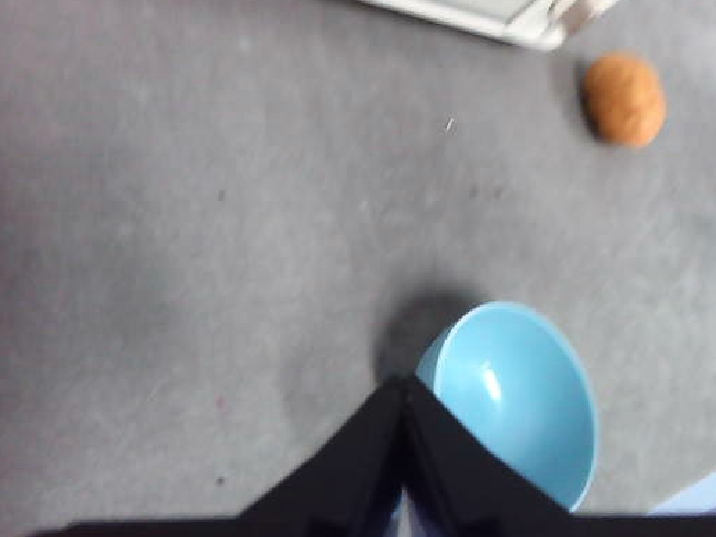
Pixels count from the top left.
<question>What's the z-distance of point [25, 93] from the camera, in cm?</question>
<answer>I'd estimate 30.9 cm.</answer>
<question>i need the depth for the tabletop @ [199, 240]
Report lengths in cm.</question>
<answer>The camera is 32.9 cm from the tabletop @ [199, 240].</answer>
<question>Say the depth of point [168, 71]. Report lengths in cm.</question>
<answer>35.2 cm.</answer>
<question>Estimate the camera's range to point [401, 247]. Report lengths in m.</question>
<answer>Depth: 0.398 m.</answer>
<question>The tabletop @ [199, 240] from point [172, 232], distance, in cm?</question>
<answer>1.3 cm or so.</answer>
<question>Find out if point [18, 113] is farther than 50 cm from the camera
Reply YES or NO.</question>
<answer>NO.</answer>
